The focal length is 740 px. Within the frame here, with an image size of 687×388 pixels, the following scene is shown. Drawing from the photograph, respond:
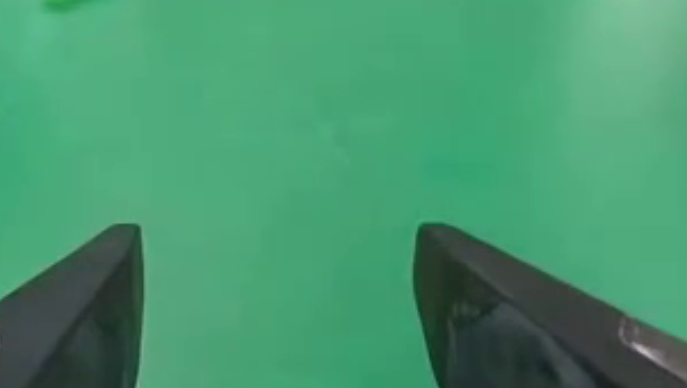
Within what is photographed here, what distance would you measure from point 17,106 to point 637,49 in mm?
228

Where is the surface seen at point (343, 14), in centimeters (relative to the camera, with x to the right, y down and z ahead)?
(-0.1, -6.9, 28.3)

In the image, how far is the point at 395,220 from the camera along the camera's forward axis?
0.773 ft

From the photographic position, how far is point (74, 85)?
0.245 m

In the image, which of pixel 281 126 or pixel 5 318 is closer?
pixel 5 318

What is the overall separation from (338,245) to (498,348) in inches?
5.61

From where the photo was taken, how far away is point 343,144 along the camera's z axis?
0.249 meters

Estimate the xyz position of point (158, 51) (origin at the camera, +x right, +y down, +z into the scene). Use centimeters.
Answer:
(-6.7, -5.2, 25.9)

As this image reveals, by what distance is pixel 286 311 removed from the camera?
0.213 m

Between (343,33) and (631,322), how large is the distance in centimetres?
21.2

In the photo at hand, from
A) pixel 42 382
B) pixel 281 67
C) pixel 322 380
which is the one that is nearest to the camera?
pixel 42 382

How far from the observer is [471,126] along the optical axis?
0.859ft

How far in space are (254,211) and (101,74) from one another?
7.7cm

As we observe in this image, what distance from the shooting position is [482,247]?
3.99 inches

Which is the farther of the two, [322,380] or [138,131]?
[138,131]

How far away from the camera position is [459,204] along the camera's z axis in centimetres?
24.3

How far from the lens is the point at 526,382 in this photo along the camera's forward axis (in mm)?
82

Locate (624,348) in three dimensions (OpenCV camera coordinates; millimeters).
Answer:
(25, 14, 75)

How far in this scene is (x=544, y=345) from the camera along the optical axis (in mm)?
78

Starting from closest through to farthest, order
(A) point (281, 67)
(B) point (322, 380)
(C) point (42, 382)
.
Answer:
(C) point (42, 382) < (B) point (322, 380) < (A) point (281, 67)

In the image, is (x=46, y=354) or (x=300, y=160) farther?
(x=300, y=160)
